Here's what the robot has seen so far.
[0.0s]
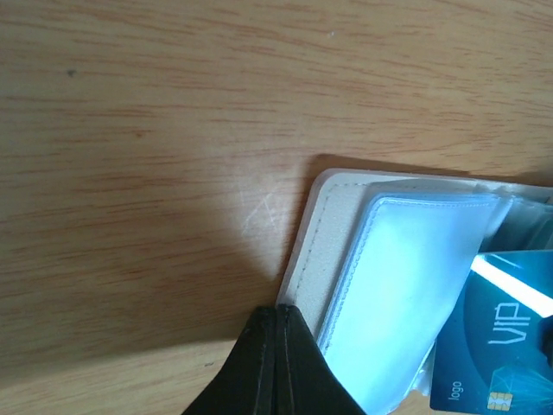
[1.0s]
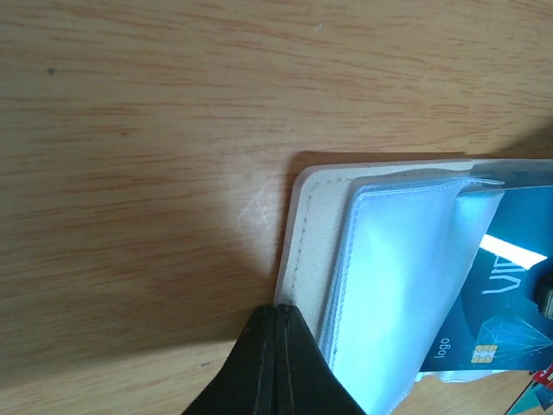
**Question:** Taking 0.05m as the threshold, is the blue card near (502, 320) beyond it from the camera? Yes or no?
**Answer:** Yes

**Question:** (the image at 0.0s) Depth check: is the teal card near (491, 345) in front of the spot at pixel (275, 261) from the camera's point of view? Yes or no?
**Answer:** No

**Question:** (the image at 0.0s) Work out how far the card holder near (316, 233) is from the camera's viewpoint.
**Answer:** Approximately 0.085m

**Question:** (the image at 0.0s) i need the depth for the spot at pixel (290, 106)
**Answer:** Approximately 0.070m

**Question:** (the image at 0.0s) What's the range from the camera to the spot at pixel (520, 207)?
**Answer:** Approximately 0.108m

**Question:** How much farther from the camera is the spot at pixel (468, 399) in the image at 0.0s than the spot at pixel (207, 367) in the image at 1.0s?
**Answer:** 0.044m

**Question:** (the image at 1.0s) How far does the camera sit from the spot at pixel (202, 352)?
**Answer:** Approximately 0.093m

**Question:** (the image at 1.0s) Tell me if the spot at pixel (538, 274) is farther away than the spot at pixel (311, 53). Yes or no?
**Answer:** Yes

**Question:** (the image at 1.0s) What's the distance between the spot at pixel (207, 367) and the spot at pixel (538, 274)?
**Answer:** Approximately 0.114m

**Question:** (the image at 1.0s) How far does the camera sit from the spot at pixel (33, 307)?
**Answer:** Approximately 0.068m

